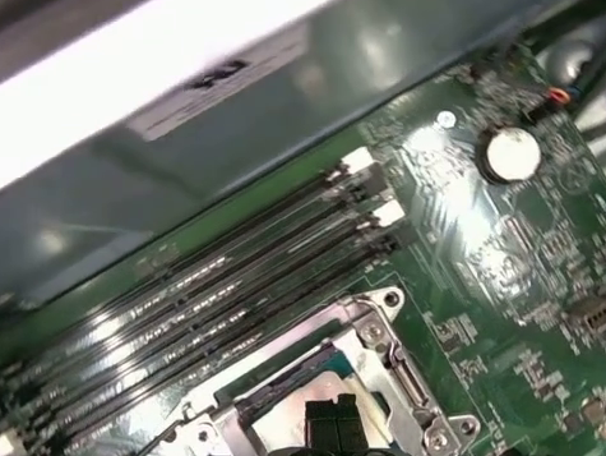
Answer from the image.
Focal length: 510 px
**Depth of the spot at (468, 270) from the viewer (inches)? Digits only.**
7.5

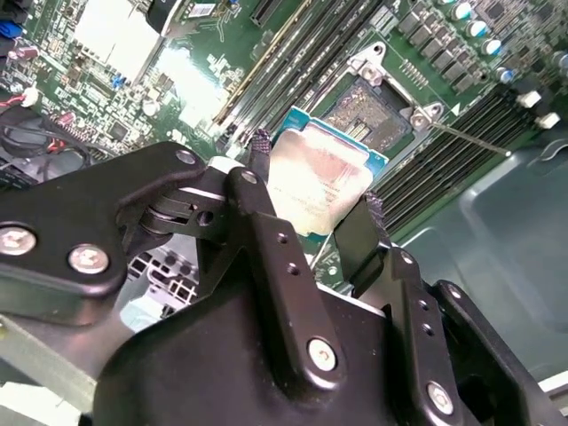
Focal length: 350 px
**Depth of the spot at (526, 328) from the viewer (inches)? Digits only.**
6.5

